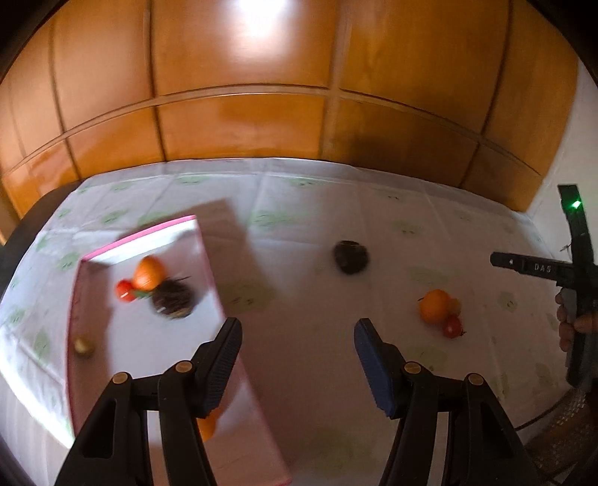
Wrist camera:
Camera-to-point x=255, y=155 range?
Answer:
~46.4 cm
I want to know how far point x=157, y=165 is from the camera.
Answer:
~42.2 cm
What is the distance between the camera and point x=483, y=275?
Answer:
~28.8 cm
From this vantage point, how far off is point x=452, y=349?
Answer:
~20.6 cm
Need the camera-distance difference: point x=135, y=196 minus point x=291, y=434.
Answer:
~19.7 cm
